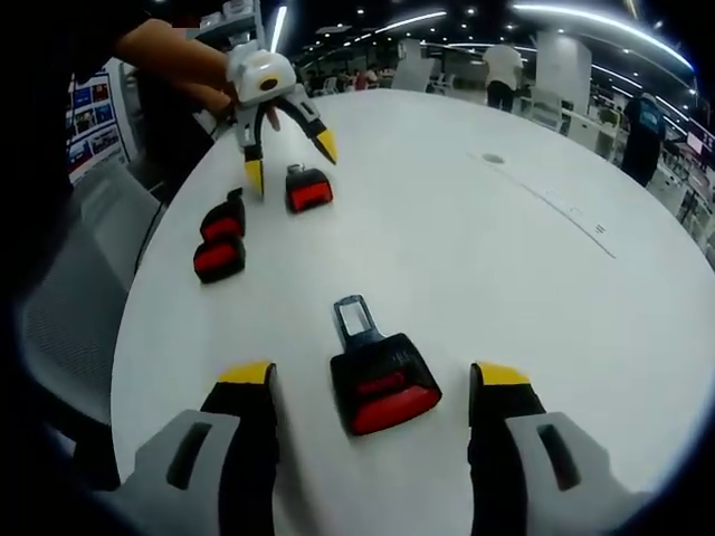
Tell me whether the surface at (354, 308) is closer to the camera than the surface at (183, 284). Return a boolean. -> True
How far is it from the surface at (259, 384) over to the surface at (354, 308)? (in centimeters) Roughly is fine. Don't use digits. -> Eight centimetres.
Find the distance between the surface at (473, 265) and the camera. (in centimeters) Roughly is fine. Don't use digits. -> Nineteen centimetres.
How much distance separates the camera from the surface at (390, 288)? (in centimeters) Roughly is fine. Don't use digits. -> Eighteen centimetres.
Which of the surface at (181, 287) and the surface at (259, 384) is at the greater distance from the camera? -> The surface at (181, 287).
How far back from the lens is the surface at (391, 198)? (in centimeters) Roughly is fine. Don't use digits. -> Twenty-seven centimetres.
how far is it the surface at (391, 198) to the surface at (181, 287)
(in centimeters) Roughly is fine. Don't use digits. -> Twenty-six centimetres.
